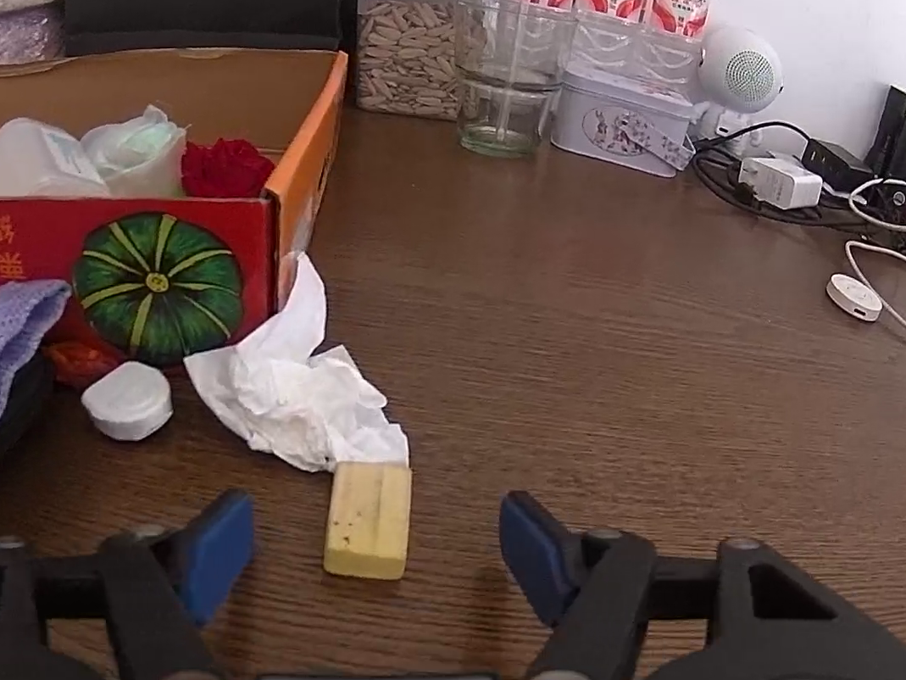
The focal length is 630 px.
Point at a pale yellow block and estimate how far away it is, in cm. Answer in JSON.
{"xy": [369, 497], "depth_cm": 16.6}
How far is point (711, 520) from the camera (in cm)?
18.1
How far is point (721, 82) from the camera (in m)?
0.46
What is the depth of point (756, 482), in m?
0.19
